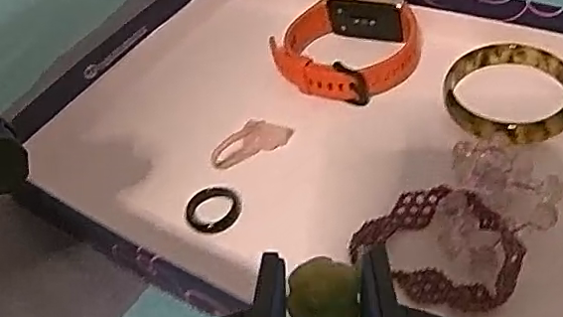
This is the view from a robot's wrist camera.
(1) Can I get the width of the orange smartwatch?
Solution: About 7.0cm
